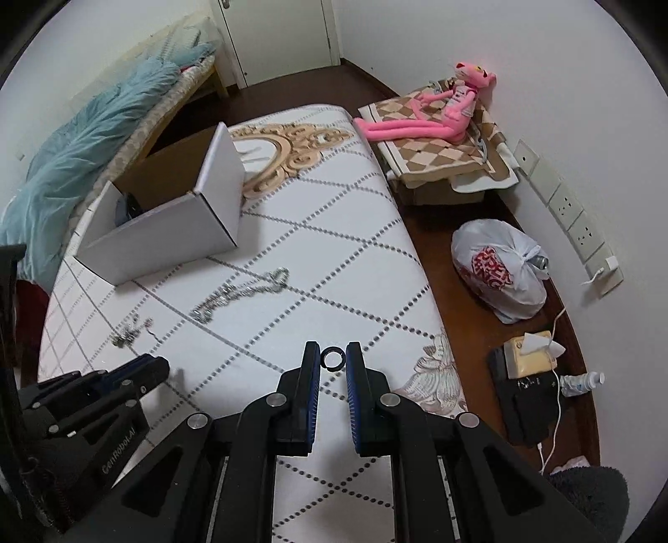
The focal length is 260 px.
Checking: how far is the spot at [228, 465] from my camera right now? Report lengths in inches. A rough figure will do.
2 in
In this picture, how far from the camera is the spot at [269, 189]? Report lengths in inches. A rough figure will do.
10 in
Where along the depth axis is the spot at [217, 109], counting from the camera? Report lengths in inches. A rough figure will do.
59 in
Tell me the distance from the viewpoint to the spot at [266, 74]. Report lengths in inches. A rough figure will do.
65 in
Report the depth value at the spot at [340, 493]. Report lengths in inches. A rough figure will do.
5 in
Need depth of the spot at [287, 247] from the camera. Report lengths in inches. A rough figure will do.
8 in
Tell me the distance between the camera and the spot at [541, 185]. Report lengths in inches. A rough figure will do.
18 in
